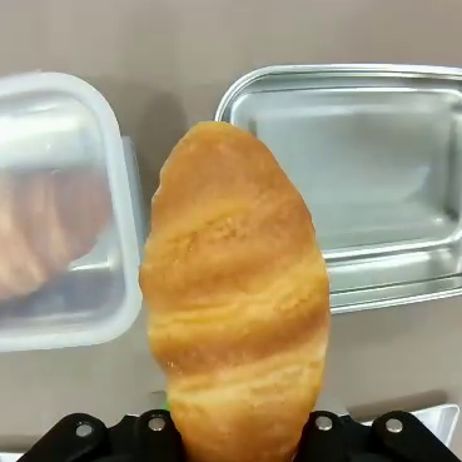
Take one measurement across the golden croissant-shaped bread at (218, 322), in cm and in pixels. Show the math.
True size: about 4.4 cm
Edge pixels: (148, 333), (329, 306)
Size in the image = sqrt((329 - 148)^2 + (333 - 306)^2) = 183 px
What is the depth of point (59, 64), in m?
0.229
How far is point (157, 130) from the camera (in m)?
0.249
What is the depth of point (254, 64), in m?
0.242
